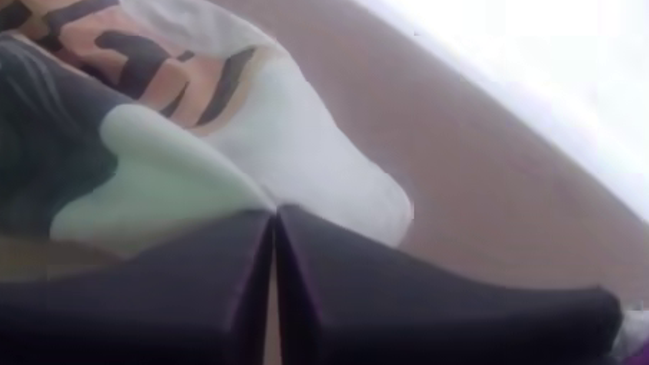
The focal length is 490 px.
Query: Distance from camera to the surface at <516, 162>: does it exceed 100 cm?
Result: No
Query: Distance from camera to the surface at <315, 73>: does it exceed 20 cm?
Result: Yes
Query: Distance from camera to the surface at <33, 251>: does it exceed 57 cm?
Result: No
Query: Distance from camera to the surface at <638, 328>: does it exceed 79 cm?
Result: No
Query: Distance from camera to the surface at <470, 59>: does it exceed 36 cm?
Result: Yes
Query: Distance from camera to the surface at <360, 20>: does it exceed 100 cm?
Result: No
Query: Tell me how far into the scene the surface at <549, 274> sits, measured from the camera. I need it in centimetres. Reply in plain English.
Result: The surface at <549, 274> lies at roughly 39.1 cm from the camera.
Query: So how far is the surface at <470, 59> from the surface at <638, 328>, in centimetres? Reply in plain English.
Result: As the crow flies, the surface at <470, 59> to the surface at <638, 328> is 49.4 cm.
